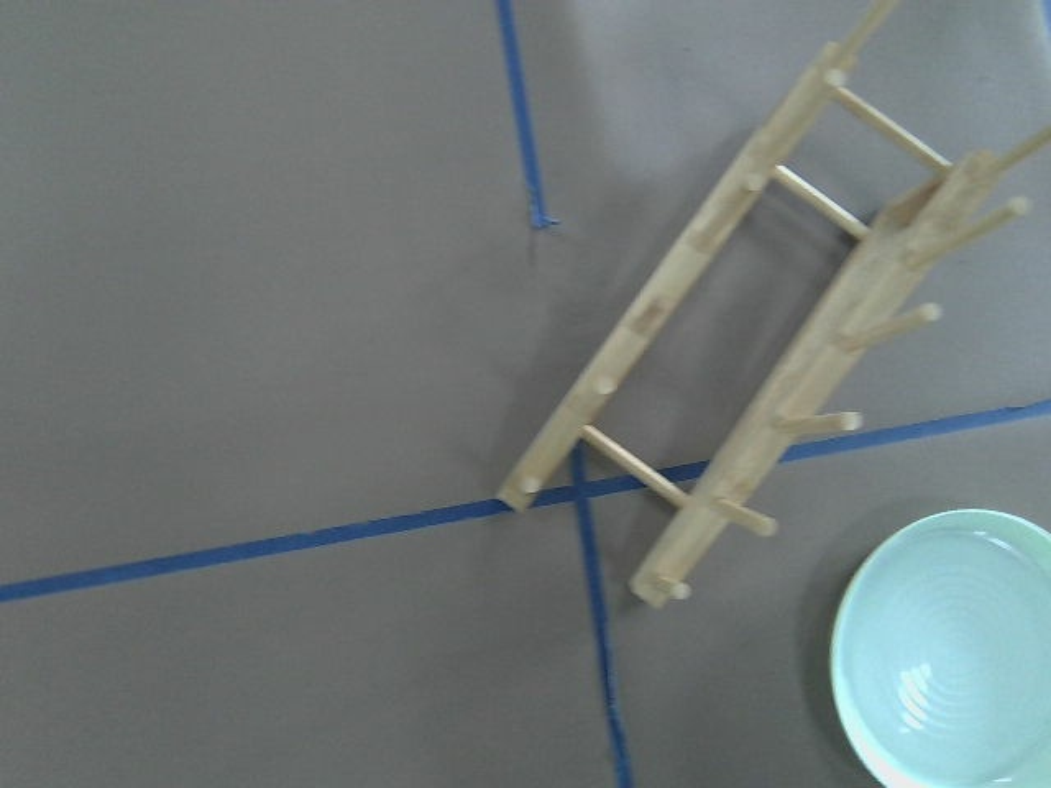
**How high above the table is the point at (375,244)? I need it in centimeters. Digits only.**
0.0

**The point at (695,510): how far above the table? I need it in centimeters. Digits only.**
2.4

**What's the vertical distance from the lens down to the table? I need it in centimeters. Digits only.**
47.9

